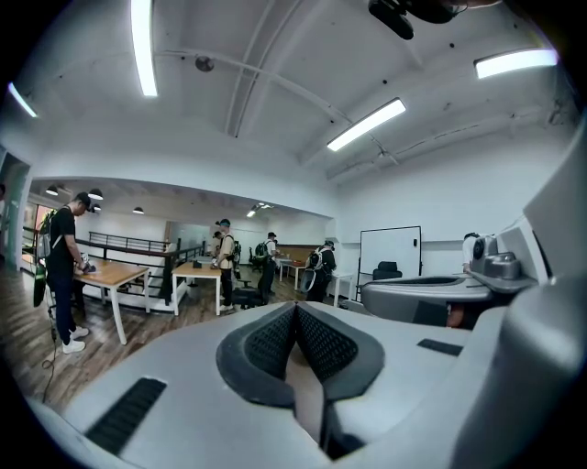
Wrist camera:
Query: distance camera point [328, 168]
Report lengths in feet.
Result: around 10.6 feet
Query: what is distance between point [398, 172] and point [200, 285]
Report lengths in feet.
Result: around 17.7 feet
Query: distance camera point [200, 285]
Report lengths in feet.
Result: around 10.4 feet
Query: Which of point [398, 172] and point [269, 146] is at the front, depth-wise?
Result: point [398, 172]
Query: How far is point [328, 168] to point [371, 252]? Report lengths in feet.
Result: around 7.4 feet
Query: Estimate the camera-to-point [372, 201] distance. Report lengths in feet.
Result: around 8.9 feet
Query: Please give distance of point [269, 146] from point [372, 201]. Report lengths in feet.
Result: around 8.4 feet
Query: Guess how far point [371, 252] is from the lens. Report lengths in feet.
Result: around 8.2 feet
